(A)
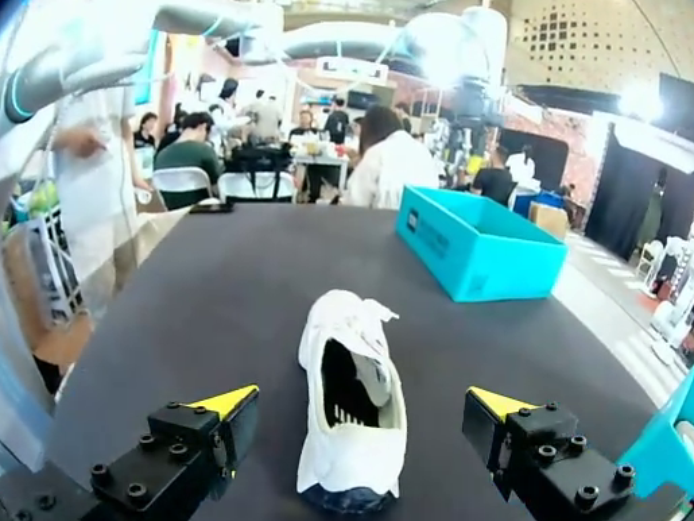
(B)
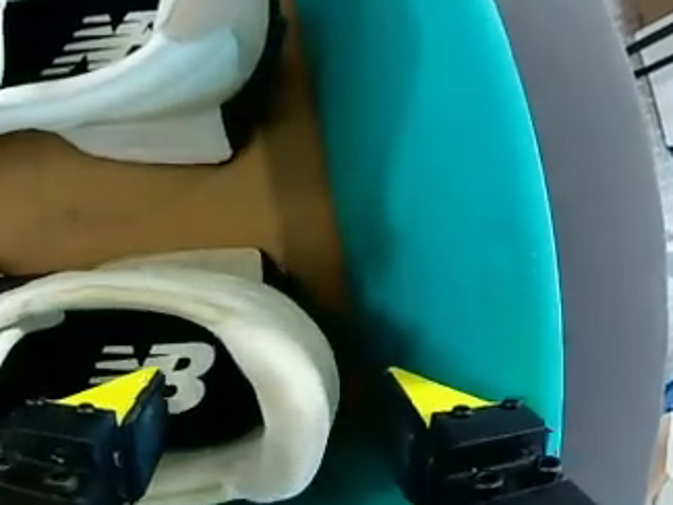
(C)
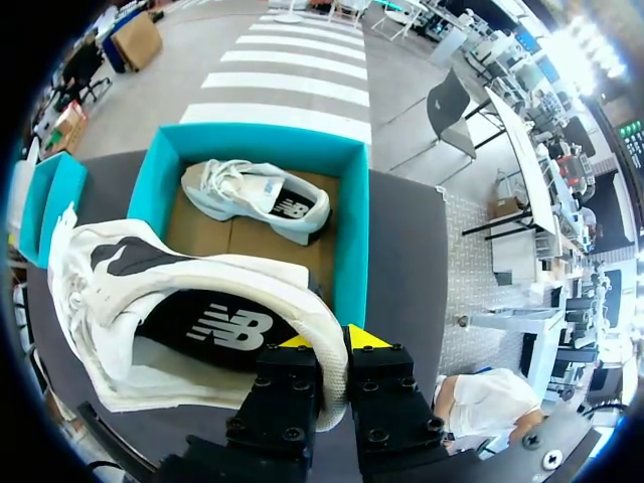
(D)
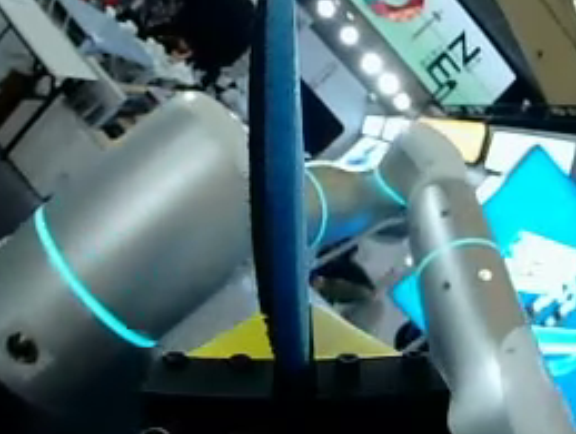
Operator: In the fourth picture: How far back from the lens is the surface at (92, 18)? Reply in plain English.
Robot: Somewhere near 3.01 m.
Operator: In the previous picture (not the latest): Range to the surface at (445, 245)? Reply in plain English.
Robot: Depth: 0.52 m.
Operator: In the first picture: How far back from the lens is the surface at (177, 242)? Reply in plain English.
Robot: I'd say 0.62 m.
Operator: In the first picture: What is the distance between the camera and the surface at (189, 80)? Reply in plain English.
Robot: I'd say 3.47 m.
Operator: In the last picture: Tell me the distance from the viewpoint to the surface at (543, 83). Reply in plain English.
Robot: Approximately 5.32 m.
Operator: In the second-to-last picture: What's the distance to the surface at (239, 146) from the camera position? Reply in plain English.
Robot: It's about 0.32 m away.
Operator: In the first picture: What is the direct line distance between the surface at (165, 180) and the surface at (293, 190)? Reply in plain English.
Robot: Straight line: 0.90 m.
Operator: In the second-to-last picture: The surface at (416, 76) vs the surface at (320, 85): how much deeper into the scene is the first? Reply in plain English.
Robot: Approximately 0.43 m.
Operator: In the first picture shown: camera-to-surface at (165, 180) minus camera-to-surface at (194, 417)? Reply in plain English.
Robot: 1.43 m behind.
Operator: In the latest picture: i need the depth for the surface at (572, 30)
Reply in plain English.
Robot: Depth: 4.97 m.
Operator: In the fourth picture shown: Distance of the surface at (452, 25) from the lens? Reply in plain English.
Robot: Around 5.73 m.
